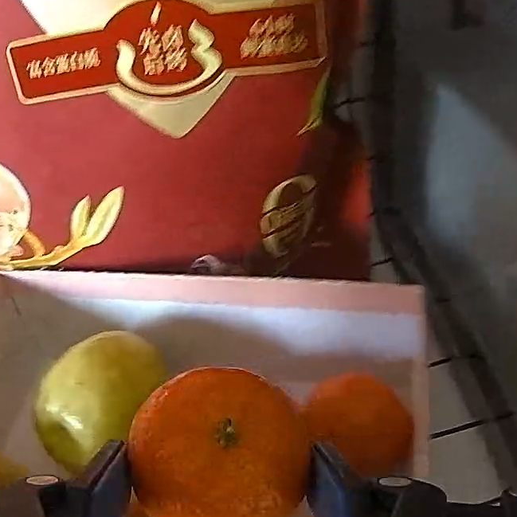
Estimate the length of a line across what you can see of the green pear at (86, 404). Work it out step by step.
Real size ≈ 6.3 cm
Endpoints: (49, 454), (138, 336)
Size in the image = √((138 - 49)² + (454 - 336)²) = 148 px
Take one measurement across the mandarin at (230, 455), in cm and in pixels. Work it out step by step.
Real size ≈ 4.0 cm
Endpoints: (127, 449), (309, 461)
Size in the image = √((309 - 127)² + (461 - 449)²) = 182 px
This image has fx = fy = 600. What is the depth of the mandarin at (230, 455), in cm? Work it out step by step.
Depth = focal length × real size / size in the image = 600 × 4.0 / 182 = 13.2 cm
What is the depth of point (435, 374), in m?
0.263
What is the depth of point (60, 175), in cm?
23.6
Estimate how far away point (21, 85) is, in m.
0.210
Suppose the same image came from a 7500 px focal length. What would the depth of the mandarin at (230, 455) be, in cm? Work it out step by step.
Depth = focal length × real size / size in the image = 7500 × 4.0 / 182 = 164.8 cm
